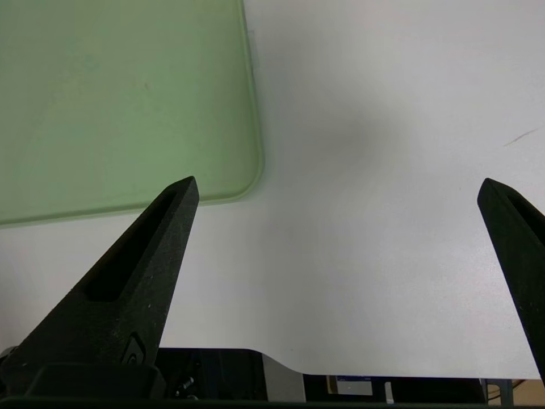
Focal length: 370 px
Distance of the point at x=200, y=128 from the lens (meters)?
The point at x=200, y=128 lies at roughly 0.341 meters from the camera.
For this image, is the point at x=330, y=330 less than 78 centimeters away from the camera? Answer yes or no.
yes
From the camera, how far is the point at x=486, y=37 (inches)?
Relative to the camera, the point at x=486, y=37 sits at a depth of 10.1 inches.
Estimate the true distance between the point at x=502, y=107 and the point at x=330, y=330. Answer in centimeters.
The point at x=502, y=107 and the point at x=330, y=330 sit about 22.7 centimeters from each other.
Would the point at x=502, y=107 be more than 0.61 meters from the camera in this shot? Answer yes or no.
no
